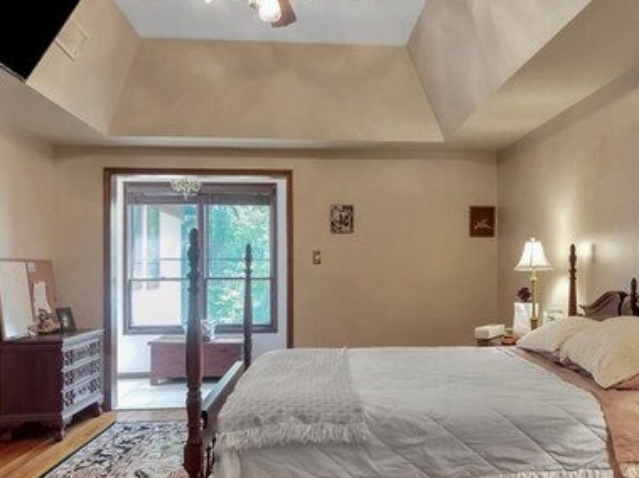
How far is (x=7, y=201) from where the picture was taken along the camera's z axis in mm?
4449

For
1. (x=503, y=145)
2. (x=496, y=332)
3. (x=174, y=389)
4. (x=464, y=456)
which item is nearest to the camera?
(x=464, y=456)

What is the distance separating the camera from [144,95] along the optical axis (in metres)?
4.59

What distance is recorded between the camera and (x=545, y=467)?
197cm

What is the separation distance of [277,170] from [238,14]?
1560mm

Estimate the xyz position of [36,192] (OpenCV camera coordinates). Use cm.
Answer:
(-241, -38, 486)

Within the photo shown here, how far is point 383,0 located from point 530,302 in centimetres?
243

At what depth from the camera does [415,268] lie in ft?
16.6

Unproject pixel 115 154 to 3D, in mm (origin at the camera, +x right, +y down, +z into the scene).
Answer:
(-1845, -765, 5142)

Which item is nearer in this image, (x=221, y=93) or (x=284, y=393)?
(x=284, y=393)

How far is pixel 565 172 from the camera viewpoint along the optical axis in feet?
12.5

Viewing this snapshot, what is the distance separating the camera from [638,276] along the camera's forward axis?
2.91m

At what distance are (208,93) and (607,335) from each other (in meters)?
3.56

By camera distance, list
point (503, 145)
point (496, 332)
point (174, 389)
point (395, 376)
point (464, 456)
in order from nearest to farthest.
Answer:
point (464, 456), point (395, 376), point (496, 332), point (503, 145), point (174, 389)

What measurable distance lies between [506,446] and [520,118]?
2.72 metres

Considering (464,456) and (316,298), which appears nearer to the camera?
(464,456)

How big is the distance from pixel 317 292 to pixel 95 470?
2.35 m

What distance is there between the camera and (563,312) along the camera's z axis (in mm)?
3796

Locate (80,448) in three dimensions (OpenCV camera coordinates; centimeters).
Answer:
(-170, 151, 391)

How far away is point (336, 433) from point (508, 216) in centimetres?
350

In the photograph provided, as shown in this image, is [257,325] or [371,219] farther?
[257,325]

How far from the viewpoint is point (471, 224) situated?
201 inches

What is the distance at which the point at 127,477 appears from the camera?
10.9 ft
